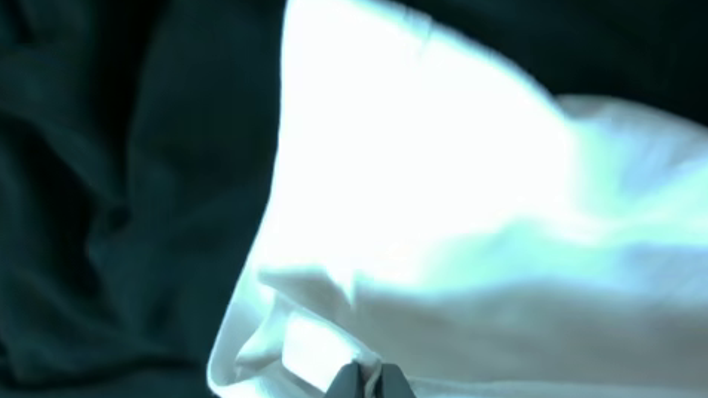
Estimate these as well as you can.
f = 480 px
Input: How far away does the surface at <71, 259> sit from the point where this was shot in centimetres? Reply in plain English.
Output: 16.7 centimeters from the camera.
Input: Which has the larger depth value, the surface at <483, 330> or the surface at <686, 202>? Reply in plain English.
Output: The surface at <483, 330> is deeper.
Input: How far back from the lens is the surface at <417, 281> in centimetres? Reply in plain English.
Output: 13.3 centimeters or so.
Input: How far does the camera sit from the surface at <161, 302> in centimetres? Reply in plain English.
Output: Around 17.3 centimeters.
